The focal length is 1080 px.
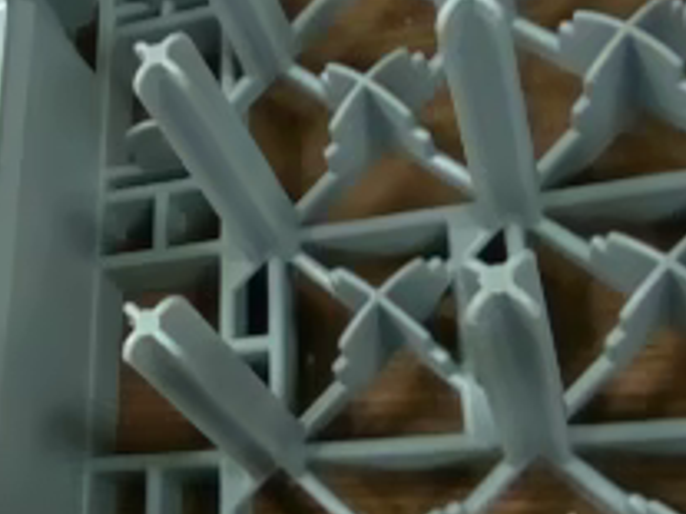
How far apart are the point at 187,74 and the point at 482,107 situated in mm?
53

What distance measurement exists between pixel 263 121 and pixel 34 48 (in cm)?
6.5

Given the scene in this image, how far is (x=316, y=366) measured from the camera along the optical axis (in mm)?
255

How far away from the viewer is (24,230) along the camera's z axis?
235mm

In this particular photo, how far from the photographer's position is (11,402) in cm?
21.8

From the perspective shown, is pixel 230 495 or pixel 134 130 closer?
pixel 230 495

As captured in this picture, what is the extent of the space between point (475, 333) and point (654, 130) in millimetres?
112

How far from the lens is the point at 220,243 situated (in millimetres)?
262

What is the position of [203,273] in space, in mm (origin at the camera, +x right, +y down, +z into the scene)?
(-34, 4, 266)

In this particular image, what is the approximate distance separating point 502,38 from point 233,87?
0.107 meters

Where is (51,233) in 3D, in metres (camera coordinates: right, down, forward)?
(-0.068, -0.006, 0.247)

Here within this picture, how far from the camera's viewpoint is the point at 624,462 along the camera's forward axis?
235mm

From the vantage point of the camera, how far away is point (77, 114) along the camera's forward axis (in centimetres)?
27.2

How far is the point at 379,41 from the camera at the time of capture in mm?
291

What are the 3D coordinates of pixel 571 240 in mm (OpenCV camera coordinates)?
(46, -3, 246)

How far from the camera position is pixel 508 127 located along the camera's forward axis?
0.701ft

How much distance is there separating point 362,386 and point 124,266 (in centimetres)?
6.6

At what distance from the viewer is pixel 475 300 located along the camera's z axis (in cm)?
16.0

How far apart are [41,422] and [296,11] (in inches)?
5.41

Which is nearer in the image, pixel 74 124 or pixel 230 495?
pixel 230 495

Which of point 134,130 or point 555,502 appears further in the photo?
point 134,130
